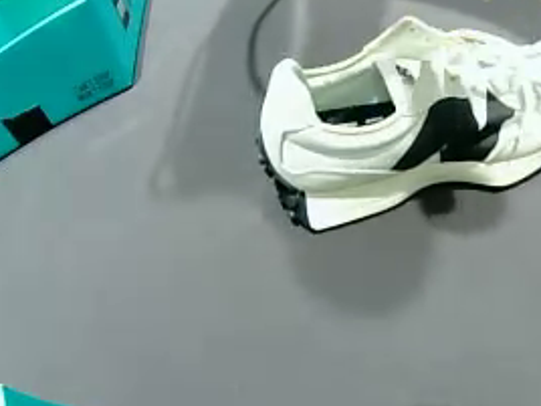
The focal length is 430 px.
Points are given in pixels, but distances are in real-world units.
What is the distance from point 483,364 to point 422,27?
0.246 meters

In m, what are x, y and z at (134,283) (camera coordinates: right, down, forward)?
(-0.118, 0.062, 0.347)

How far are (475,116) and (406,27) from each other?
0.276ft

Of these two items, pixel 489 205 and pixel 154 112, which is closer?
pixel 489 205

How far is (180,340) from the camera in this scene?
30.7cm

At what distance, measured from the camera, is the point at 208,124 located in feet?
1.425

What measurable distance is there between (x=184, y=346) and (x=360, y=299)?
13.5 centimetres

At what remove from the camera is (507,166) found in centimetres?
30.1

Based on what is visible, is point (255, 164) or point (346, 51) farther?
point (346, 51)

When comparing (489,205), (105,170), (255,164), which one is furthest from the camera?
(105,170)

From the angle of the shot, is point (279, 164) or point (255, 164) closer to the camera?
point (279, 164)

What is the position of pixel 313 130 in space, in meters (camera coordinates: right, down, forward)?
(0.026, -0.046, 0.265)

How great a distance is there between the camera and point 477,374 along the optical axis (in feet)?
0.781

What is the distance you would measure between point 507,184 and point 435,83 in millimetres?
120

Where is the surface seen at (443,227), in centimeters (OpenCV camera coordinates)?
(13.1, 1.6, 30.7)

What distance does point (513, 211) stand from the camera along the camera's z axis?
11.82 inches

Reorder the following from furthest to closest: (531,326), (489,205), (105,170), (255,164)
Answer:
(105,170)
(255,164)
(489,205)
(531,326)

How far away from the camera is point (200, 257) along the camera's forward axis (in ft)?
1.126

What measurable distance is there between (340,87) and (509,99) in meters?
0.129

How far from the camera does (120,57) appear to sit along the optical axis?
49.0 cm

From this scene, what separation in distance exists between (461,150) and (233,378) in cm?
23.2

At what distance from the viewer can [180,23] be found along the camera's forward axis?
1.942ft

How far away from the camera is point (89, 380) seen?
1.007 ft
